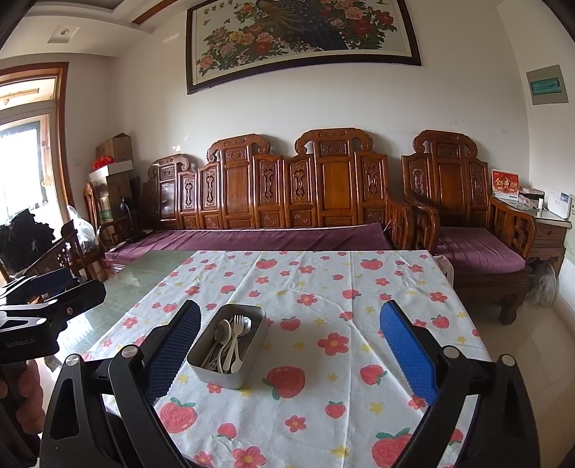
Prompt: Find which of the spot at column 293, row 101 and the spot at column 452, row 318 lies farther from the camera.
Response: The spot at column 293, row 101, by depth.

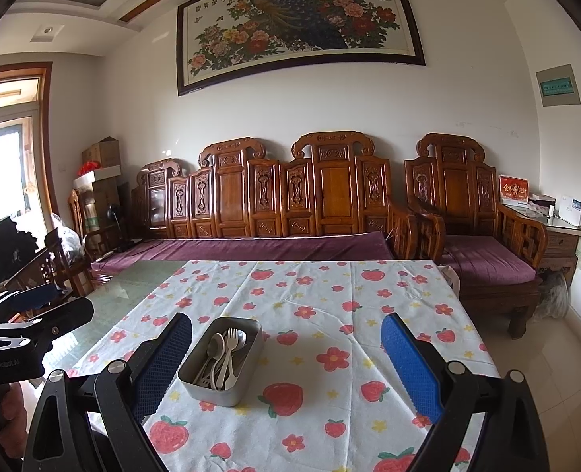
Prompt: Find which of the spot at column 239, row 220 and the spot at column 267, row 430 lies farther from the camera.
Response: The spot at column 239, row 220, by depth.

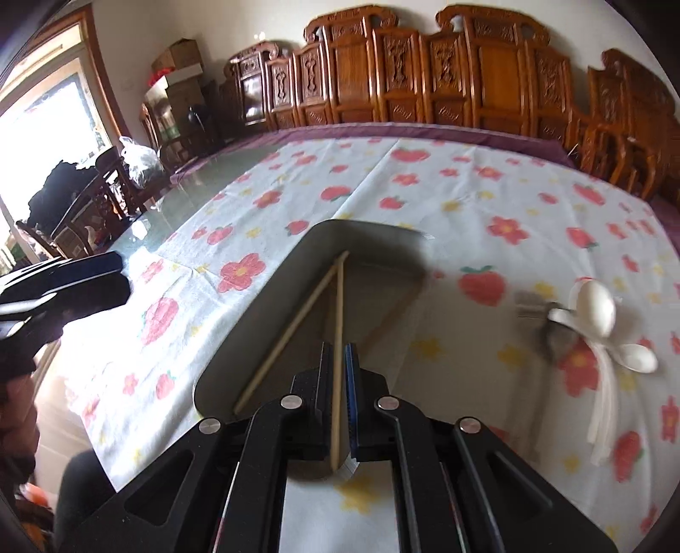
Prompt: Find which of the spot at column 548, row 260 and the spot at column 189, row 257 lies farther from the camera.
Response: The spot at column 189, row 257, by depth.

